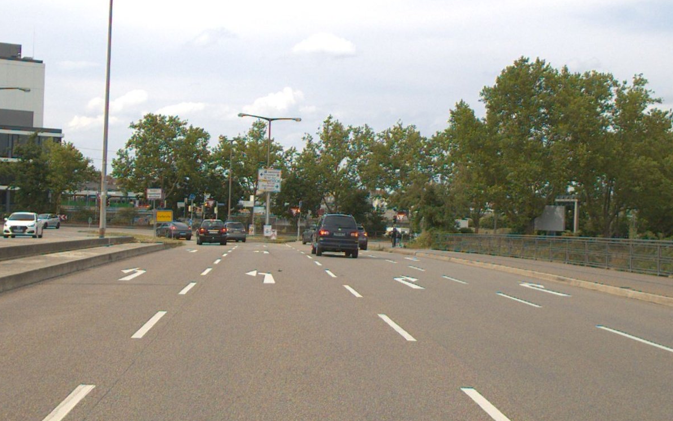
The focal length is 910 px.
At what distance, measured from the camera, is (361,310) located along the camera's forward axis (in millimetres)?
14420

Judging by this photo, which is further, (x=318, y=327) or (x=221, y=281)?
(x=221, y=281)

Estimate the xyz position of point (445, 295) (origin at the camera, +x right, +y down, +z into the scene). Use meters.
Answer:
(2.12, 1.60, 18.03)

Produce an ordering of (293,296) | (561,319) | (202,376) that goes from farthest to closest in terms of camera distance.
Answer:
(293,296) → (561,319) → (202,376)

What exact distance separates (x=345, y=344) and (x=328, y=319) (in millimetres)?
2432

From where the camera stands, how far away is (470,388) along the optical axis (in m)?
8.13

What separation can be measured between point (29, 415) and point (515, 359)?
546 centimetres

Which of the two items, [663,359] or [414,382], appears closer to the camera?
[414,382]

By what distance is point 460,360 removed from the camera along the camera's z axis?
9.86 metres

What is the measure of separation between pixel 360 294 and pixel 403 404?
32.5ft

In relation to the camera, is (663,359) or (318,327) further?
(318,327)

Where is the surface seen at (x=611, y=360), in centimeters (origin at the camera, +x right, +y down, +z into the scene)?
(308, 160, 1039)

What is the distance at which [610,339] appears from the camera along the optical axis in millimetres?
12342

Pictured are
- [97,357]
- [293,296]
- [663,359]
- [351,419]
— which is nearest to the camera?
[351,419]

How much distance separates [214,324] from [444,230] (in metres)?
48.5

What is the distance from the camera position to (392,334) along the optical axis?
11.5 m

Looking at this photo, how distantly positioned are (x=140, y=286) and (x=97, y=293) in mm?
1860

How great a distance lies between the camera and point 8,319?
1216cm

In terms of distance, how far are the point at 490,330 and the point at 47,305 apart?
6.74 meters

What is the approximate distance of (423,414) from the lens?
698 centimetres

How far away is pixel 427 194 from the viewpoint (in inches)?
2665

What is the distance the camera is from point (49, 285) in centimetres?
1756

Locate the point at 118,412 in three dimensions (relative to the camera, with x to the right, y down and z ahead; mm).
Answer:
(-1631, 1440, 6766)
